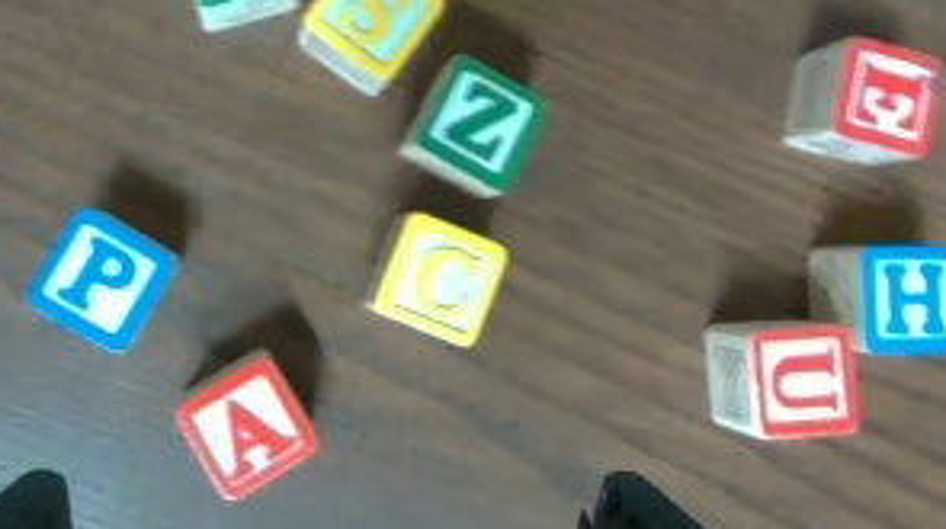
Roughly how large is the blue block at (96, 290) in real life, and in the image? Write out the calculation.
True span ~ 3.1 cm
Endpoints: (74, 329), (132, 229)
Span in the image = sqrt((132 - 74)**2 + (329 - 229)**2) = 116 px
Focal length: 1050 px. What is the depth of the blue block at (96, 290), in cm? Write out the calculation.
Depth = focal length * true span / span in the image = 1050 * 3.1 / 116 = 28.1 cm
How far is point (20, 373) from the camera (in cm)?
30.6
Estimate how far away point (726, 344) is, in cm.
30.7
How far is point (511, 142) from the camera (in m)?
0.29
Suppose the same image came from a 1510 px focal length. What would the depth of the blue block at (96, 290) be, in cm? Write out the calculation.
Depth = focal length * true span / span in the image = 1510 * 3.1 / 116 = 40.4 cm
